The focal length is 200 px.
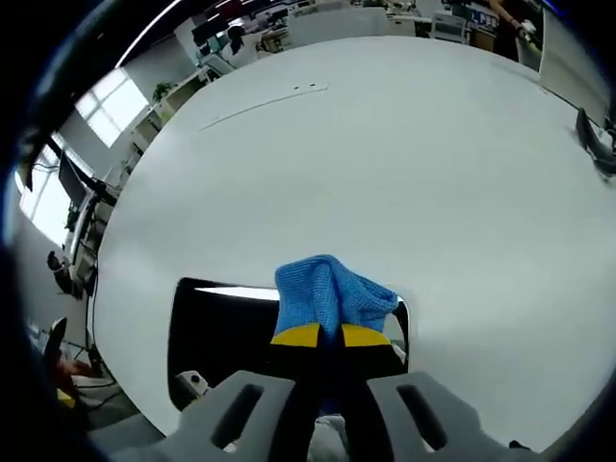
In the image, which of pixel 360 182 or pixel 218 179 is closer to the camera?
pixel 360 182

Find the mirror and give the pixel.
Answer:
(220, 326)

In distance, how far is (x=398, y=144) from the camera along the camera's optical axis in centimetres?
18.8

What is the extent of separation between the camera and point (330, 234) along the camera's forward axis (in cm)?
16.4

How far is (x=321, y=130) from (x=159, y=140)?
0.623 meters

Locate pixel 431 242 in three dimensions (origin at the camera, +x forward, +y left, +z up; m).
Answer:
(0.139, -0.087, -0.006)

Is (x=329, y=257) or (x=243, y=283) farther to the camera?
(x=243, y=283)

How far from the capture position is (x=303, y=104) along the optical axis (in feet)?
0.886

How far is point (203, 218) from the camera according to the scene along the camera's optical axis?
21.3 cm

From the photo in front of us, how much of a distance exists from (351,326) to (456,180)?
161 millimetres

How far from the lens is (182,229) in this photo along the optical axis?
0.219m

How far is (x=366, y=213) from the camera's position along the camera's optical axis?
16.4cm

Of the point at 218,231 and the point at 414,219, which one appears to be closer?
the point at 414,219

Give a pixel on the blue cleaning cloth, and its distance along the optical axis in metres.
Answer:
(332, 295), 0.106 metres

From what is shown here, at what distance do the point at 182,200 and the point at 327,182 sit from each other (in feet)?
0.711

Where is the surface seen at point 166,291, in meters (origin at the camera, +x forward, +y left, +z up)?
(0.185, 0.181, -0.067)

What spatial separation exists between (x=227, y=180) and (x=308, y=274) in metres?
0.185

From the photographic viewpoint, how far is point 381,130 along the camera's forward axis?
20.3cm

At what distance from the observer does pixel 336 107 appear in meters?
0.245
